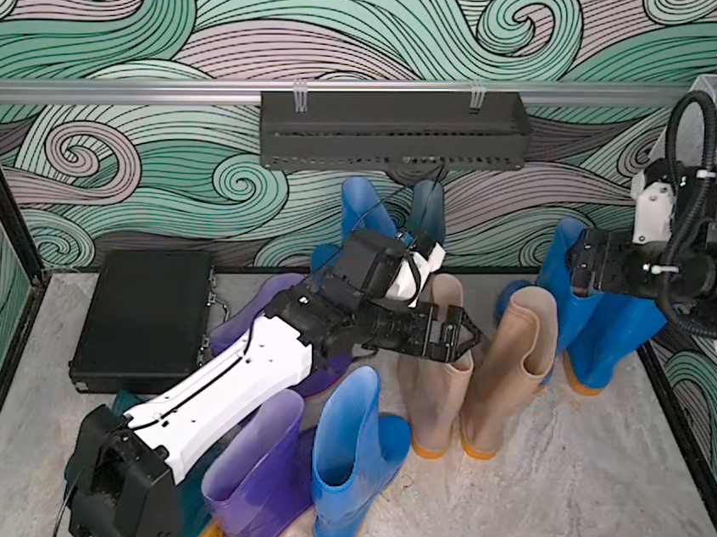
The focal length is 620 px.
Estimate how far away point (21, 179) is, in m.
1.121
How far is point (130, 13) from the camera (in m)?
0.901
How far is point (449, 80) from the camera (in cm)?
97.6
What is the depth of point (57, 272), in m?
1.251
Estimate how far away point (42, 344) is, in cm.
112.0
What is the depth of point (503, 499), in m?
0.928
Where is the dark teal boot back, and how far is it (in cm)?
(427, 220), 103.6 cm
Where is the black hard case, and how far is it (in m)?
(150, 312), 1.098 m
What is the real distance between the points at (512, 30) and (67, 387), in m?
0.899
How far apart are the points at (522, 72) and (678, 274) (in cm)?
55.8
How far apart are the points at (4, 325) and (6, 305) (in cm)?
4.2
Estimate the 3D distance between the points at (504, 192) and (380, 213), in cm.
33.3
